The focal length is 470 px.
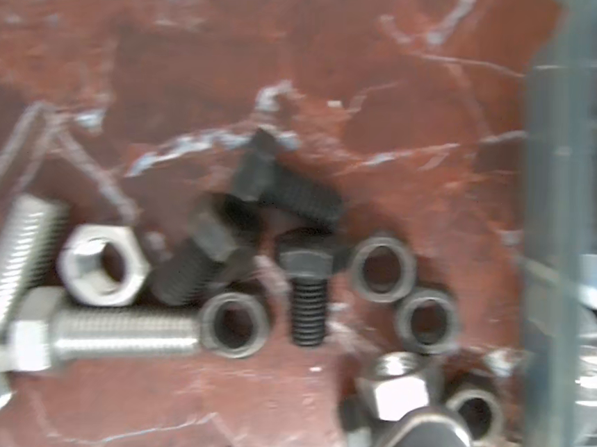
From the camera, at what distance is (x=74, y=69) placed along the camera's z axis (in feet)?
0.542

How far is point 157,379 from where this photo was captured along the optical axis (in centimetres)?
17.1

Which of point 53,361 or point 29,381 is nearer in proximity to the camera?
point 53,361

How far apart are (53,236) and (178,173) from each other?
40mm

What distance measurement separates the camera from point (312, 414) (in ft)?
0.540

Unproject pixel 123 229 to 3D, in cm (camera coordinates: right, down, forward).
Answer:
(-5.1, 0.2, 15.6)

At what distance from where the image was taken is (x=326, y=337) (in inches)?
6.35

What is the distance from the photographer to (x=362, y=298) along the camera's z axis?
15.8 cm

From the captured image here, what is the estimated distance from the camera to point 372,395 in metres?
0.141

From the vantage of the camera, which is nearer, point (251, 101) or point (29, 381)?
point (251, 101)

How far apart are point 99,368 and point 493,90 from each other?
0.158 metres

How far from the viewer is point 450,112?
0.148 meters

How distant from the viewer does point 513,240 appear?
0.489ft

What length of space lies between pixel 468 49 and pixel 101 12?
0.115 metres

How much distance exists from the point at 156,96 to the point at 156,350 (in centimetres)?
7.5

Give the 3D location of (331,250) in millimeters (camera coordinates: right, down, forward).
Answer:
(11, 8, 139)

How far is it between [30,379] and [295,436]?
9.2cm

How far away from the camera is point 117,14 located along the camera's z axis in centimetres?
16.2

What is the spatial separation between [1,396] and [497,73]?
0.608 ft

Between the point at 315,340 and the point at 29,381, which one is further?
the point at 29,381

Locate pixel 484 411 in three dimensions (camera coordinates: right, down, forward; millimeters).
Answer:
(63, 60, 148)
